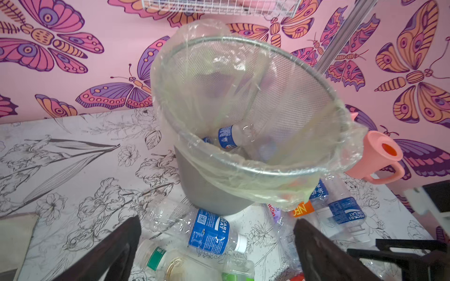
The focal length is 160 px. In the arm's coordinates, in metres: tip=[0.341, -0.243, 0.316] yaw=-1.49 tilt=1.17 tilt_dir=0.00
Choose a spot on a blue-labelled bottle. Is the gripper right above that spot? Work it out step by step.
Blue-labelled bottle: pixel (209, 231)
Spot straight below the gripper: (192, 262)
Gap right in the image ≈ 0.024 m
Gap up in the image ≈ 0.041 m
Image right, in the arm's axes = (cos(yaw), sin(yaw)) = (cos(-1.49), sin(-1.49)) = (0.081, -0.997)
Image up, in the arm's axes = (-sin(yaw), cos(yaw)) = (0.997, 0.081)
Move = gap right × image right + gap up × image up = 0.024 × (0.081, -0.997) + 0.041 × (0.997, 0.081) = (0.043, -0.021) m
Target = tip + move = (0.341, -0.243) + (0.043, -0.021) = (0.384, -0.264) m
Distance to move = √(0.043² + (-0.021)²) = 0.048 m
Lined up (within 0.02 m)? 0.048 ≥ 0.02, so no
